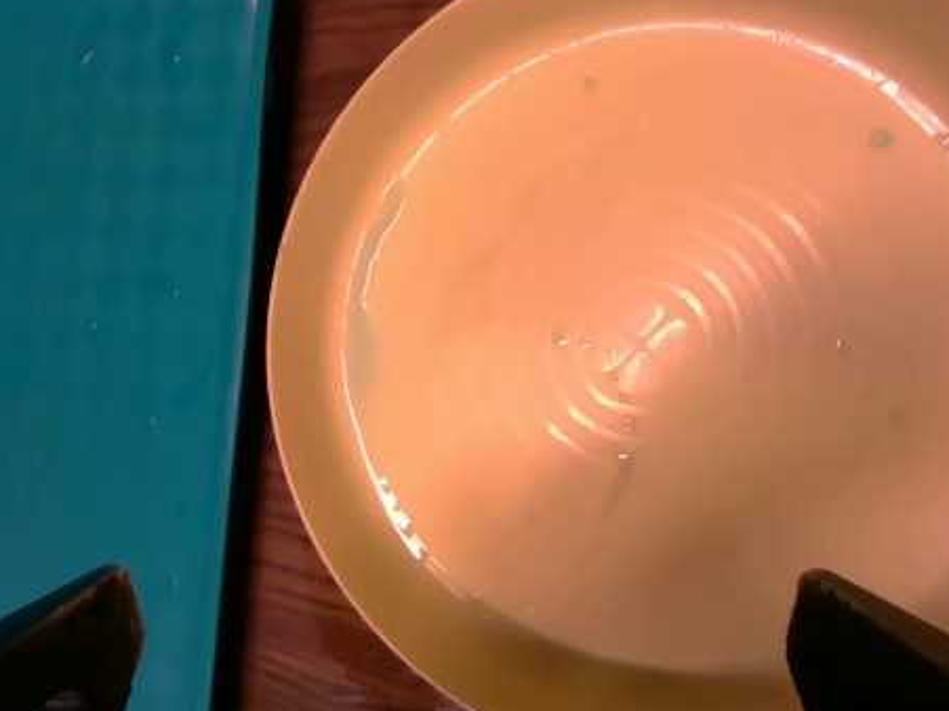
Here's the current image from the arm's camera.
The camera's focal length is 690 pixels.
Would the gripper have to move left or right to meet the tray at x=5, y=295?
Confirmed: left.
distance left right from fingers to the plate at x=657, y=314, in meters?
Something like 0.047 m to the right.
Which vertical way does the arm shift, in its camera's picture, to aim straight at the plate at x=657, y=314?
Up from the camera's view.
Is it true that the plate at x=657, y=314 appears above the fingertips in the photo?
Yes.
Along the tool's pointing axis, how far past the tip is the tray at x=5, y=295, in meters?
The tray at x=5, y=295: 0.154 m.
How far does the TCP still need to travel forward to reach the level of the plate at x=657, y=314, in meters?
0.084 m ahead.
